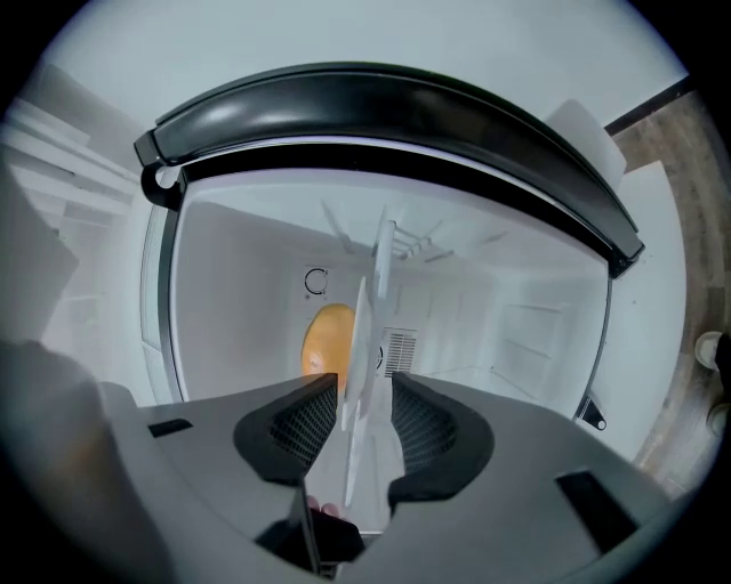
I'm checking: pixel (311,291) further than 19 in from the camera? No
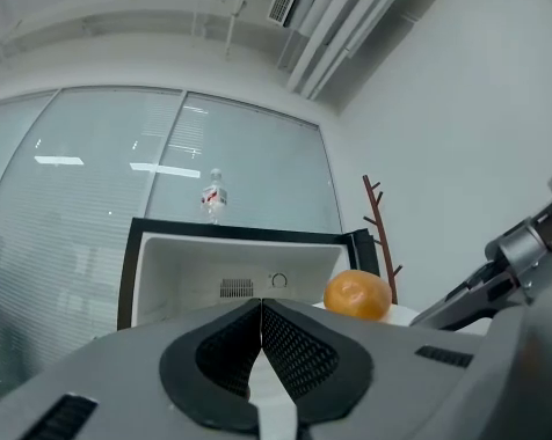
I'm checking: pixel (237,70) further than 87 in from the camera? No
